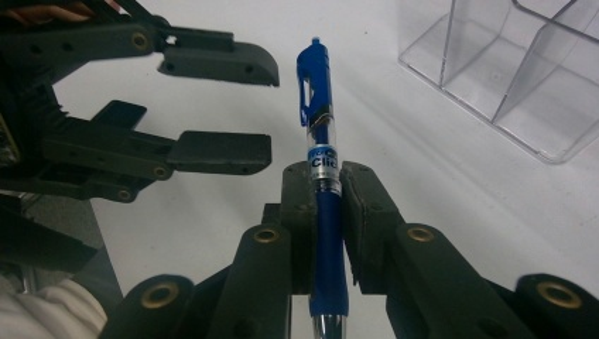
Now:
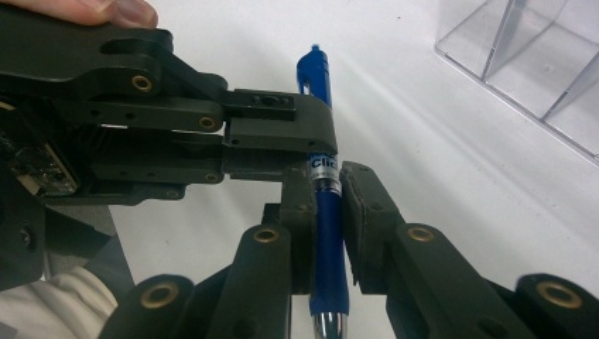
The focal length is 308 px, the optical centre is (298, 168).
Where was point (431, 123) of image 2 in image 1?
[396, 128]
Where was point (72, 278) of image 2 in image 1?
[60, 291]
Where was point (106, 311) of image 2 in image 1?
[94, 321]
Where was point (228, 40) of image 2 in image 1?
hidden
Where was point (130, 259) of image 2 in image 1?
[117, 267]
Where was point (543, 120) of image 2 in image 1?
[493, 122]
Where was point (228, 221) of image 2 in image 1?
[211, 226]
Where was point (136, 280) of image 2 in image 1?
[123, 287]
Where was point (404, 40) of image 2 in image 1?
[371, 53]
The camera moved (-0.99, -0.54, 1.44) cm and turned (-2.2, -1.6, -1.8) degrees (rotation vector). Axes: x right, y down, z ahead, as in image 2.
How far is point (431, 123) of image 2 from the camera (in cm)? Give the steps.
Same point in image 1: (396, 128)
Lens distortion: small
With the camera's turn undone = (396, 128) rotated by (2.2, 1.6, 1.8) degrees = (408, 119)
Parallax in x = 408 − 431 = -23 px
Pixels from centre = 408 − 298 = 110 px
Depth = (focal length × move right − pixels from centre × move ahead) / parallax = (308 × (-0.99) − 110 × 1.44) / (-23) = (-304.92 − 158.4) / (-23) = -463.32 / (-23) = 20.1 cm
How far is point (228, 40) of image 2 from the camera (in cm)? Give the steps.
Same point in image 1: hidden, so can't triangulate
Estimated depth ≈ 28.1 cm
